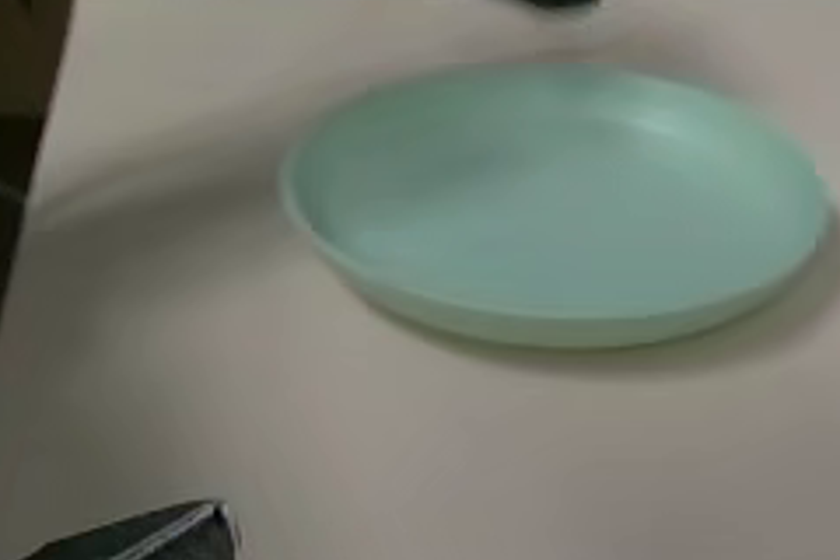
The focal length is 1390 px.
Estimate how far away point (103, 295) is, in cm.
43.9
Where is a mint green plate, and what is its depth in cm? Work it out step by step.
Position in the image: (565, 208)
Opposite edges: (288, 208), (827, 208)
Apparent span = 827 − 288 = 539 px
Real span ≈ 19.0 cm
Depth = focal length × real span / apparent span = 1390 × 19.0 / 539 = 49.0 cm
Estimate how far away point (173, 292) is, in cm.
44.3
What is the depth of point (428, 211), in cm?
48.3
